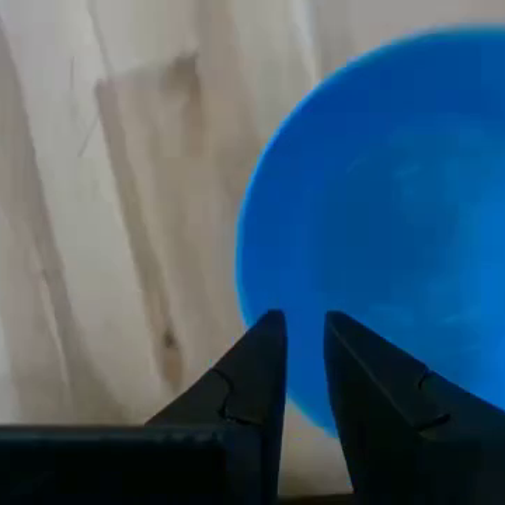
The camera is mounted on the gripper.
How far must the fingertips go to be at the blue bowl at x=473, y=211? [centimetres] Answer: 9.0
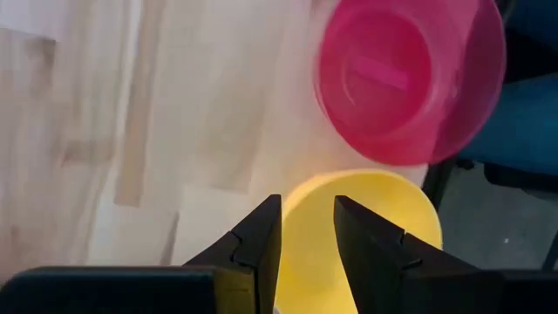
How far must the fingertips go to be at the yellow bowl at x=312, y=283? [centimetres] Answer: 12.7
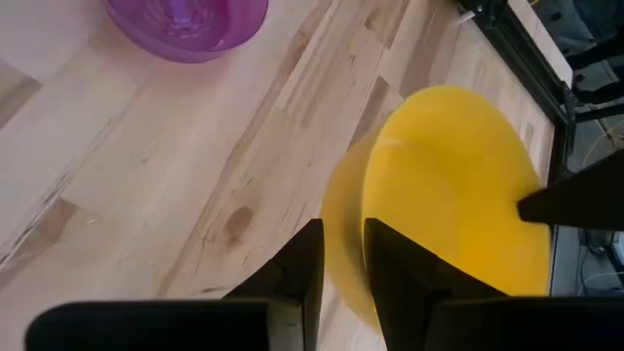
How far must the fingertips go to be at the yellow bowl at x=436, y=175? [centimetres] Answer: 8.9
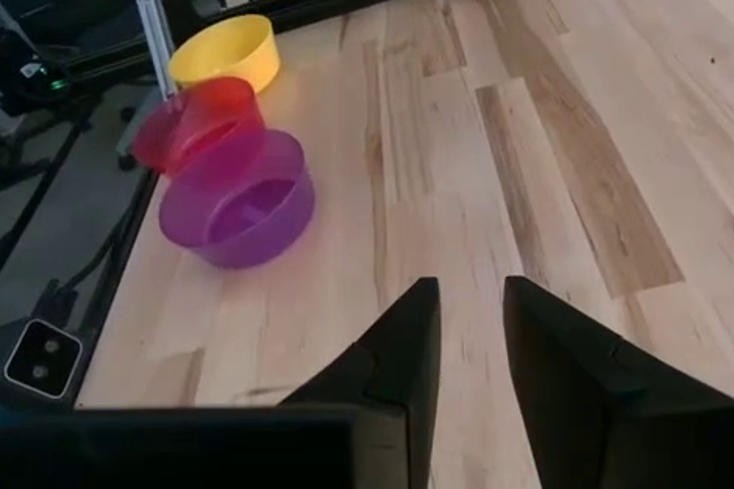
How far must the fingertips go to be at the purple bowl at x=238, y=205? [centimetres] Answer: 37.1
